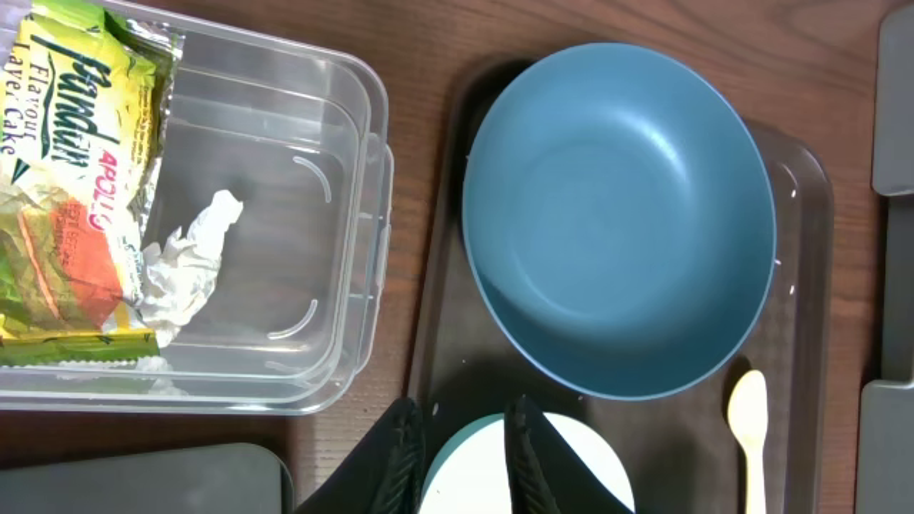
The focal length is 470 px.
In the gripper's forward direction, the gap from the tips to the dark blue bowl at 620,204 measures 0.23 m.
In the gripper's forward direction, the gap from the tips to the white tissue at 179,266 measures 0.11 m.
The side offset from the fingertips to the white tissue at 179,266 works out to 0.13 m left.
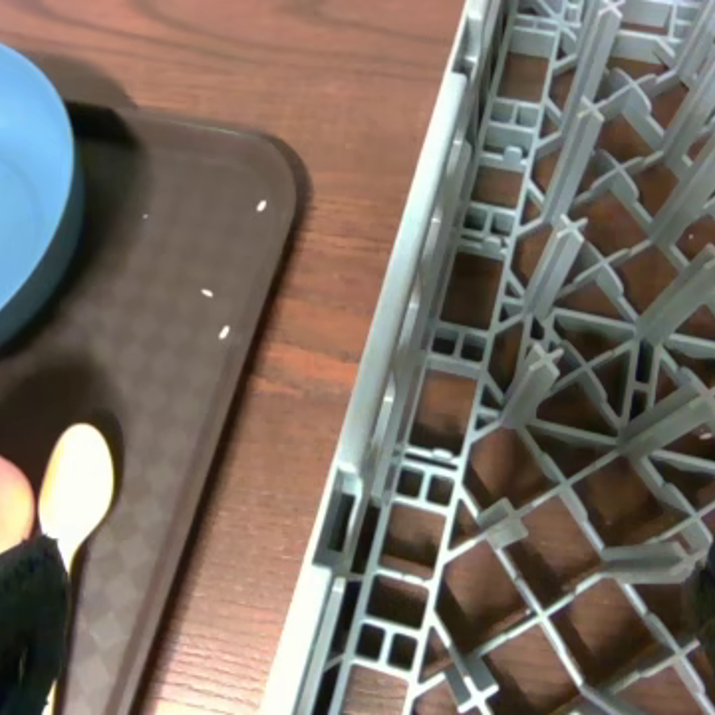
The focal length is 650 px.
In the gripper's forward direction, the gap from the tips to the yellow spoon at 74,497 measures 0.17 m.
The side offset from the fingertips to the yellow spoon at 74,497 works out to 0.14 m left.
